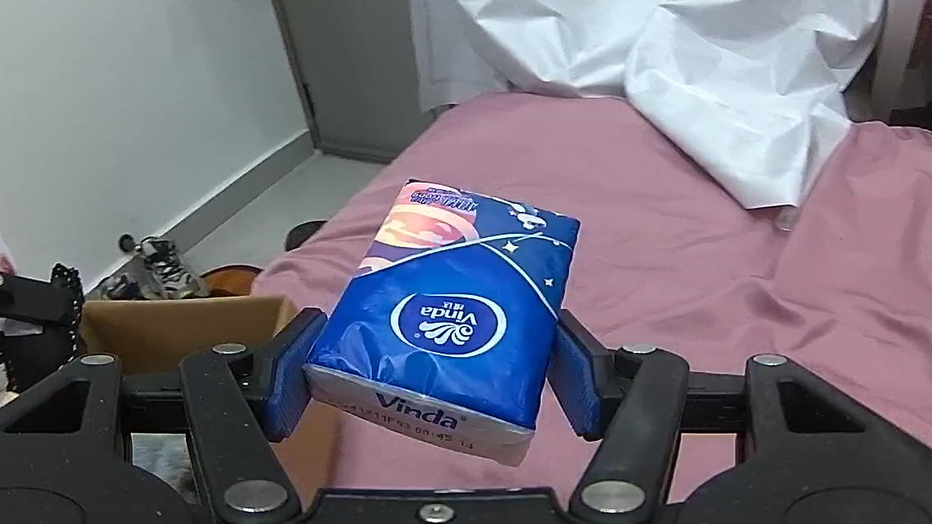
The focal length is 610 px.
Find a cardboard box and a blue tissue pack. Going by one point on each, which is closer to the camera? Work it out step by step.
Cardboard box: at (149, 334), depth ≈ 33.8 cm
Blue tissue pack: at (435, 345), depth ≈ 11.1 cm
Comparison: 11.1 < 33.8
Answer: blue tissue pack
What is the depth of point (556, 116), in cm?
62.1
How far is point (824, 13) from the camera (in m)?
0.578
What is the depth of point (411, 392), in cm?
10.4
